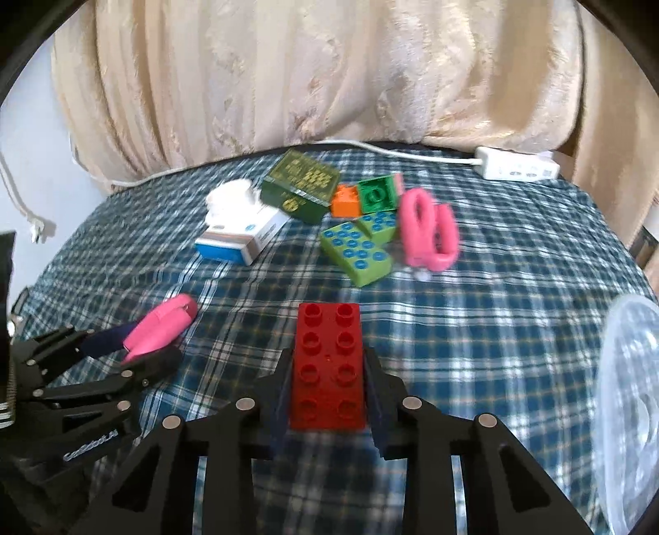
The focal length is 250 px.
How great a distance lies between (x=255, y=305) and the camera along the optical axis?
0.180 meters

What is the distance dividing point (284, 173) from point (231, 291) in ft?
0.387

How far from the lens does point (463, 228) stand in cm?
22.0

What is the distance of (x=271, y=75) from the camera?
0.314 m

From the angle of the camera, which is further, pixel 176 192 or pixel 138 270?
pixel 176 192

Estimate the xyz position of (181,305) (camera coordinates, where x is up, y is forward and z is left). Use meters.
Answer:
(-0.012, 0.169, 0.115)

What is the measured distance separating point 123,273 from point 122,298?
59mm

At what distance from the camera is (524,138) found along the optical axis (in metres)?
0.230

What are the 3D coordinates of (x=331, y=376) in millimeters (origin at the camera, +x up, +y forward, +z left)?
(-37, 103, 0)

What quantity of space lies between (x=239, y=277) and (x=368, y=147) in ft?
1.022

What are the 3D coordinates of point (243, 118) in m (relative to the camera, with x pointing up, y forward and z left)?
(0.331, 0.389, 0.171)

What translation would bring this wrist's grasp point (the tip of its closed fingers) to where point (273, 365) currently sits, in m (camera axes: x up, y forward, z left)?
(-0.010, 0.019, 0.036)

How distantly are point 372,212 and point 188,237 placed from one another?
207mm

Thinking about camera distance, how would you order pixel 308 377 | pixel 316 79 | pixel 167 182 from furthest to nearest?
pixel 167 182 → pixel 316 79 → pixel 308 377

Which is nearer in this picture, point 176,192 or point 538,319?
point 538,319

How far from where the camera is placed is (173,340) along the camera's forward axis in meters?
0.165

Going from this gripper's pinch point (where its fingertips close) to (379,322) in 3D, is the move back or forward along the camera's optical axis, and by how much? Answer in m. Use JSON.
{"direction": "forward", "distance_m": 0.031}

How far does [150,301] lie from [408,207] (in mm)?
245

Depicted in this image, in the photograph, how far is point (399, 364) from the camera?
141mm

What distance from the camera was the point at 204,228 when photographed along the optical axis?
26.6 cm

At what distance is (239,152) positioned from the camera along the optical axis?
0.455m

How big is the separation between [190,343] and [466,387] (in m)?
0.187

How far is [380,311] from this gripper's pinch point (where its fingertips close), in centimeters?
5.3

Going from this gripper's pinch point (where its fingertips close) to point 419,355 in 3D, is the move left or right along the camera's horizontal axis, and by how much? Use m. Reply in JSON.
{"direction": "right", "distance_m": 0.052}

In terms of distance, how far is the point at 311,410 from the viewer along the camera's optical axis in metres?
0.095

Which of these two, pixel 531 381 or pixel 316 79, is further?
pixel 316 79

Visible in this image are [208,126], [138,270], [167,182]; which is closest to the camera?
[138,270]
